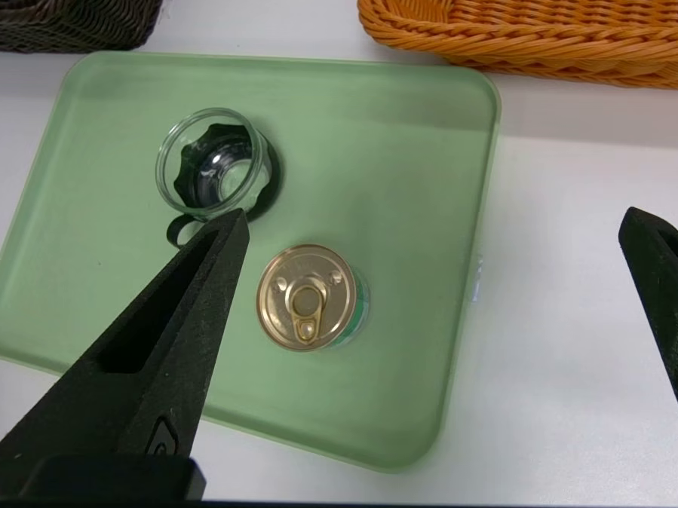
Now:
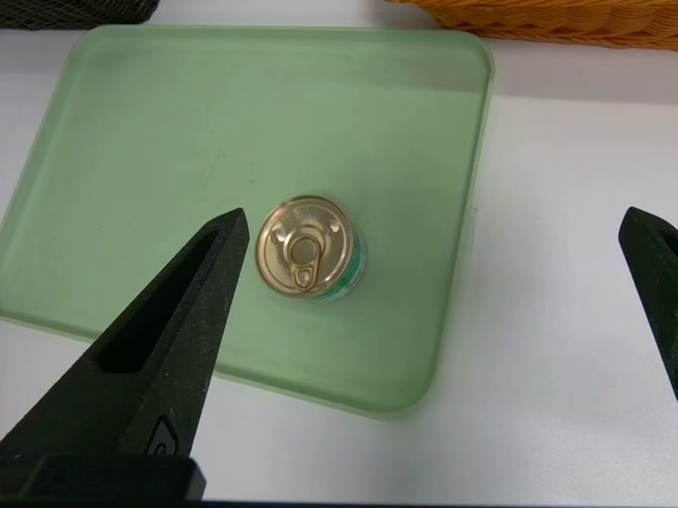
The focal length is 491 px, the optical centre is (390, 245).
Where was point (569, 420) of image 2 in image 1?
[576, 477]
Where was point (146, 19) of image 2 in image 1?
[142, 43]
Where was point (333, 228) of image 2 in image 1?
[336, 279]
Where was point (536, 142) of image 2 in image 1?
[543, 185]
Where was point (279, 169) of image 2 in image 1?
[280, 208]
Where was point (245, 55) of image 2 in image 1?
[244, 86]
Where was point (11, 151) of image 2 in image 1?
[7, 181]
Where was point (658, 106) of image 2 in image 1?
[669, 151]
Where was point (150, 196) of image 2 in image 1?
[149, 233]
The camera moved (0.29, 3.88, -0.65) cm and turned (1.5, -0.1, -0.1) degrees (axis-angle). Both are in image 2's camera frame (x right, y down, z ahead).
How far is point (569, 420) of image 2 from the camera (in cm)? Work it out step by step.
In image 1: (576, 477)
Lens distortion: small
Without the rotation = (576, 477) rotated by (-1.5, 0.1, 0.1) degrees = (579, 493)
Parallax in y = 493 - 420 = 73 px
Pixels from centre = 493 - 245 = 248 px
Depth = (focal length × move down - pixels from centre × move ahead) / parallax = (491 × 3.88 - 248 × (-0.65)) / 73 = (1905.08 - (-161.2)) / 73 = 2066.28 / 73 = 28.3 cm
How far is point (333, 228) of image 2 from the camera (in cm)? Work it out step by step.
In image 1: (336, 279)
Lens distortion: small
Without the rotation = (336, 279) rotated by (-1.5, 0.1, 0.1) degrees = (337, 292)
Parallax in y = 292 - 228 = 64 px
Pixels from centre = 292 - 245 = 47 px
Depth = (focal length × move down - pixels from centre × move ahead) / parallax = (491 × 3.88 - 47 × (-0.65)) / 64 = (1905.08 - (-30.55)) / 64 = 1935.63 / 64 = 30.2 cm
